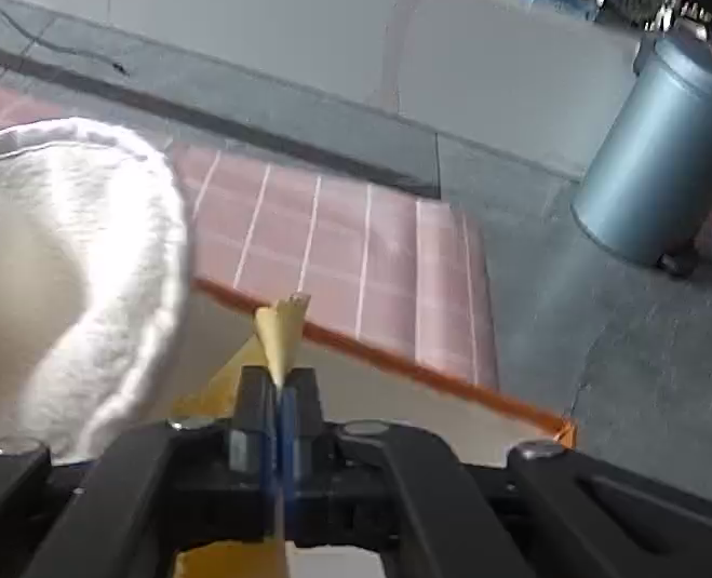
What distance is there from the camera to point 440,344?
0.49 metres

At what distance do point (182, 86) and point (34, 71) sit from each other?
273 mm

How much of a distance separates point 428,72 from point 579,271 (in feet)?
1.54

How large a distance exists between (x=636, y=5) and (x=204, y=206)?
1.32 metres

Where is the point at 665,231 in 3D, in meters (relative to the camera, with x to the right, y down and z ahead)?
(0.576, -0.095, 1.436)

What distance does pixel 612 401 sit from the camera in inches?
47.00

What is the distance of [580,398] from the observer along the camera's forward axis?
3.847ft

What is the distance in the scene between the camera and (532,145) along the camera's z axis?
1.59 metres

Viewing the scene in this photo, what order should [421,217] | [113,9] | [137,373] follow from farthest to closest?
[113,9] > [421,217] > [137,373]

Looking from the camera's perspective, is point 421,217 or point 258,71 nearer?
point 421,217

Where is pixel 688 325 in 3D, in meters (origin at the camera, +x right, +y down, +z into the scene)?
(0.605, 0.078, 1.392)

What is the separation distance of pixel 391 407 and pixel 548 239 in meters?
1.21

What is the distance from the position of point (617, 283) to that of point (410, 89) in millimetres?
539

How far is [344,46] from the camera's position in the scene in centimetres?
148.5

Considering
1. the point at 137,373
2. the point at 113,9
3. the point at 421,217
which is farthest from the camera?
the point at 113,9

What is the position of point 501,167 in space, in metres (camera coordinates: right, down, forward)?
(0.291, -0.236, 1.588)

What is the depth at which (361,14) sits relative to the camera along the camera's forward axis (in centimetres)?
143.9

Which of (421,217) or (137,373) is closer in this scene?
(137,373)

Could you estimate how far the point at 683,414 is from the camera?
1214 millimetres

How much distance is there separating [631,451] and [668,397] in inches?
6.28

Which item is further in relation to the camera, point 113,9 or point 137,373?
point 113,9

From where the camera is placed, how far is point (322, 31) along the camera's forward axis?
1.47 meters

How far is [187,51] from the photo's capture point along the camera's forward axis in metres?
1.52
